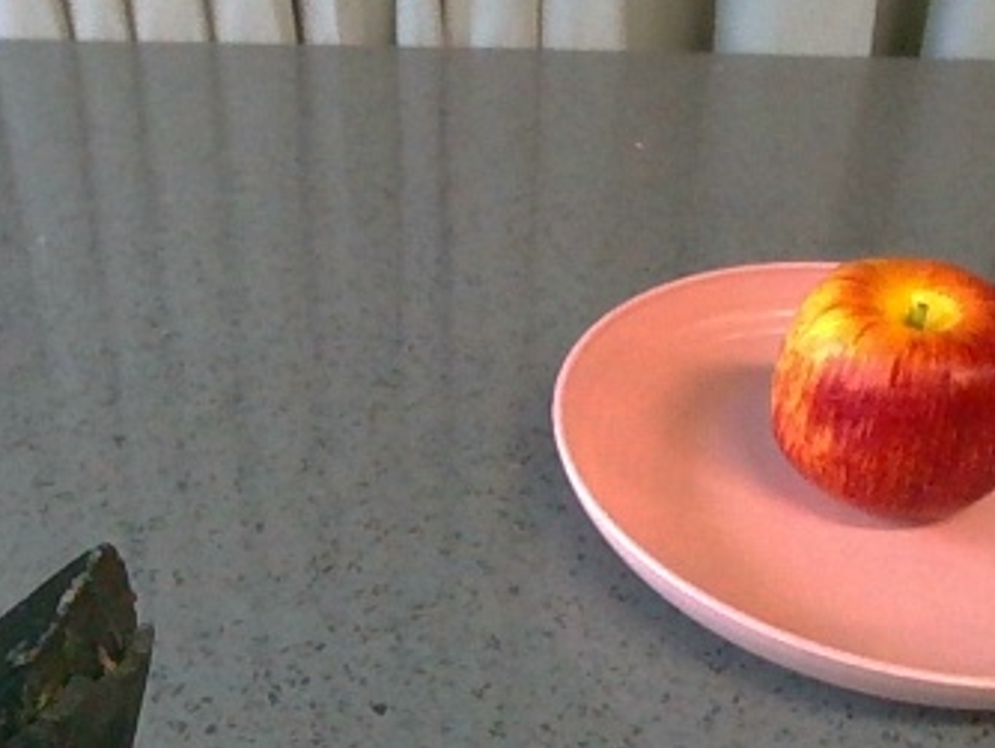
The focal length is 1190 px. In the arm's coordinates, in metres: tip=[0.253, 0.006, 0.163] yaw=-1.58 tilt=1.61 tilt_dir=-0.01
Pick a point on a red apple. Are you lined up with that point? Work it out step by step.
Red apple: pixel (910, 385)
Going straight down, the gripper lands: below the image
Error right in the image ≈ 0.096 m
Error up in the image ≈ 0.178 m
Image right, in the arm's axes = (cos(yaw), sin(yaw)) = (cos(-1.58), sin(-1.58)) = (-0.009, -1.000)
Image up, in the arm's axes = (-sin(yaw), cos(yaw)) = (1.000, -0.009)
Move = error right × image right + error up × image up = 0.096 × (-0.009, -1.000) + 0.178 × (1.000, -0.009) = (0.177, -0.098) m
Goal = tip + move = (0.253, 0.006) + (0.177, -0.098) = (0.430, -0.092) m
Distance to move = √(0.177² + (-0.098)²) = 0.202 m
Lined up (within 0.02 m)? 0.202 ≥ 0.02, so no
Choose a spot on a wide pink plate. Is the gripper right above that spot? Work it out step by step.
Wide pink plate: pixel (686, 448)
Going straight down, the gripper lands: below the image
Error right in the image ≈ 0.051 m
Error up in the image ≈ 0.223 m
Image right, in the arm's axes = (cos(yaw), sin(yaw)) = (cos(-1.58), sin(-1.58)) = (-0.009, -1.000)
Image up, in the arm's axes = (-sin(yaw), cos(yaw)) = (1.000, -0.009)
Move = error right × image right + error up × image up = 0.051 × (-0.009, -1.000) + 0.223 × (1.000, -0.009) = (0.223, -0.053) m
Goal = tip + move = (0.253, 0.006) + (0.223, -0.053) = (0.476, -0.047) m
Distance to move = √(0.223² + (-0.053)²) = 0.229 m
Lined up (within 0.02 m)? 0.229 ≥ 0.02, so no
